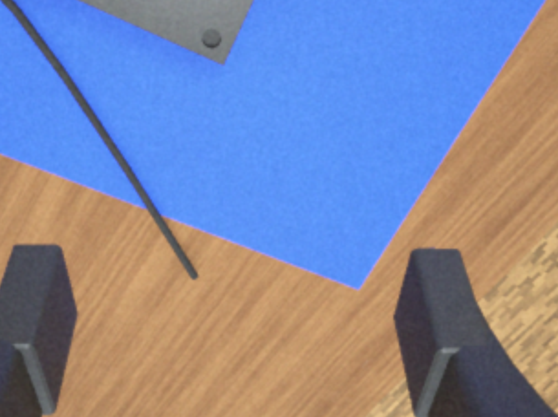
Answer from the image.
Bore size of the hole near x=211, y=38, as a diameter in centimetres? Approx. 0.9 cm.
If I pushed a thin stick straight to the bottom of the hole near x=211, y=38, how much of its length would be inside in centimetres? Approx. 0.6 cm.
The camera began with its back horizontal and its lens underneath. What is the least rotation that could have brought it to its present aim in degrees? Approx. 28 deg.
